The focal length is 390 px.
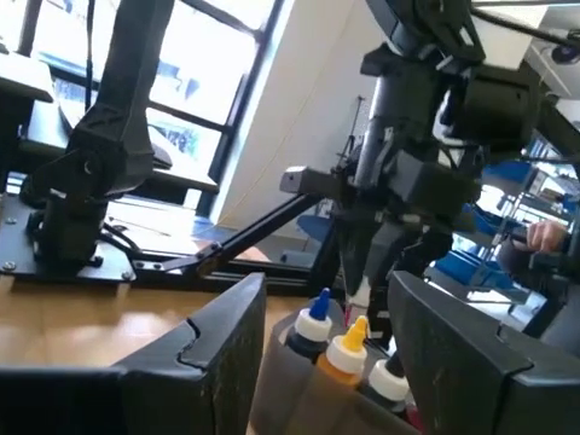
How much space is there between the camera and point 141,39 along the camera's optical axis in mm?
359

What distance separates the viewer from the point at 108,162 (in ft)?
1.205

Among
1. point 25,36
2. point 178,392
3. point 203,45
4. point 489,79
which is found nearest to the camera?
point 178,392

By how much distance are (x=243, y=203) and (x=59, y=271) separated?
278.1 cm

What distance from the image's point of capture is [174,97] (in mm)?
2871

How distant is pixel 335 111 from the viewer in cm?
310.7

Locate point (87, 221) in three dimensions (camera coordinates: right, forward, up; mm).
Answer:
(-206, 391, -4)

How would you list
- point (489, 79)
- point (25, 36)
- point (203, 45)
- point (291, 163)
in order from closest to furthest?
point (489, 79) < point (25, 36) < point (203, 45) < point (291, 163)

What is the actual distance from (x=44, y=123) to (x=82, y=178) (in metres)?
0.407

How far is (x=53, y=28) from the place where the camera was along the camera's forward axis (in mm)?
2400

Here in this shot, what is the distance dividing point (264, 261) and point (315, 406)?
338 millimetres

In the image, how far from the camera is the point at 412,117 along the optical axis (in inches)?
13.70

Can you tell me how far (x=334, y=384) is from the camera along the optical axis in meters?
0.282

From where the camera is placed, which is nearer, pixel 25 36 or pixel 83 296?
pixel 83 296

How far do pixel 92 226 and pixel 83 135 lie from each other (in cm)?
9.3

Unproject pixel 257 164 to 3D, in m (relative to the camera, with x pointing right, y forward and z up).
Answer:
(-0.252, 3.062, 0.410)

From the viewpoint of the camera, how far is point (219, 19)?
9.156 ft

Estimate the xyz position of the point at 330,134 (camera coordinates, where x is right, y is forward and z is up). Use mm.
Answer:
(324, 3173, 667)

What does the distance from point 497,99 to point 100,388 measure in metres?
0.381

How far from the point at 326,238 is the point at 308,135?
8.539ft

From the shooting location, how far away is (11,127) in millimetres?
574

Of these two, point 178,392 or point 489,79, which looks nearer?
point 178,392
